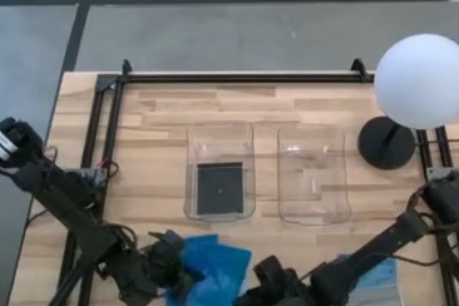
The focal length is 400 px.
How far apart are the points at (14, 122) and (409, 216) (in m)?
0.69
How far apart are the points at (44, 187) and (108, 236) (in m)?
0.14
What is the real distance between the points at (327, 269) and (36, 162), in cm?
52.6
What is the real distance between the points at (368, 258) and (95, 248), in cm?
48.4
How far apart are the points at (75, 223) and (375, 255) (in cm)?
52.3
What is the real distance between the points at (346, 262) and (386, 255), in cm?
7.0
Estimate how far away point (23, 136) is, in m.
0.68
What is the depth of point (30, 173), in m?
0.65
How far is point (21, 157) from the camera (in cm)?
71.1
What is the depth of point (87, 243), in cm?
71.9
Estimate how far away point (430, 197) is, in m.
0.69
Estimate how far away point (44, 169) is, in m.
0.66
